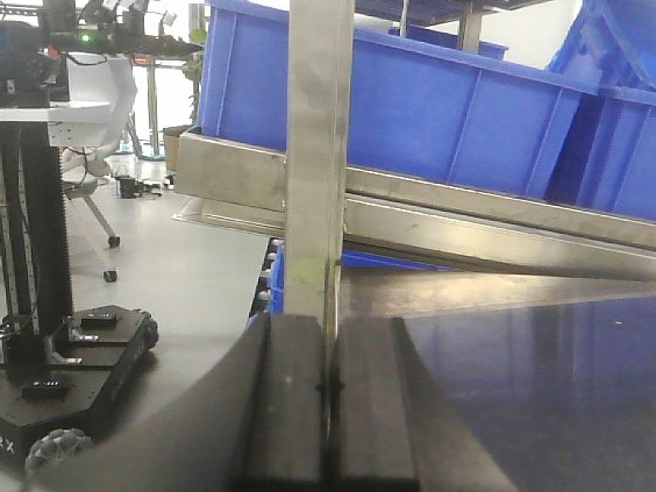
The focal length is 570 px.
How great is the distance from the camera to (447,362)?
432mm

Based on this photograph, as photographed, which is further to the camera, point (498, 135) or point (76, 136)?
point (76, 136)

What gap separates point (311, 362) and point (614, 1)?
0.918 metres

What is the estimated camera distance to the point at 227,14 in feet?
2.082

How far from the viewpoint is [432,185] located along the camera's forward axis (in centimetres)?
66.6

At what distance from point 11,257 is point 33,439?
50.1 cm

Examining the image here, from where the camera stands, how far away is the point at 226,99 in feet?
2.228

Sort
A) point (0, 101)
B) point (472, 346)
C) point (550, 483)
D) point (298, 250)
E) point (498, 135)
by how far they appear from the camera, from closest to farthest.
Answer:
point (550, 483) < point (472, 346) < point (298, 250) < point (498, 135) < point (0, 101)

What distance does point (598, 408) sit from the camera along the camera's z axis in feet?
1.290

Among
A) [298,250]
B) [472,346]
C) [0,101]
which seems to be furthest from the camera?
[0,101]

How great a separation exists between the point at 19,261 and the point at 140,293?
90.4 cm

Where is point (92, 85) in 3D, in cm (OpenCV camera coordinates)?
(-52.5, -35.9, 126.2)

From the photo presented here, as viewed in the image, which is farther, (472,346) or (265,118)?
(265,118)

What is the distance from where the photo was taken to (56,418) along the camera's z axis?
1.228 meters

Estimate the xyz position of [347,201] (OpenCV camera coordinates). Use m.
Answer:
(0.021, -0.049, 0.632)

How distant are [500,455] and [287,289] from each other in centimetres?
28.7

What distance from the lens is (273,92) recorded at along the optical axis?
0.675 m

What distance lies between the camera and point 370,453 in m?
0.075

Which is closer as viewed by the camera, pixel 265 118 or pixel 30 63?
pixel 265 118

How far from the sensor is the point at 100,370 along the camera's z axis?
4.679 ft

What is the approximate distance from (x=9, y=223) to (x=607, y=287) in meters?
1.368

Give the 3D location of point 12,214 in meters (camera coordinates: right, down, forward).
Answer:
(-0.790, -0.079, 1.427)

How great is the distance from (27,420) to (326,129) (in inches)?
40.43
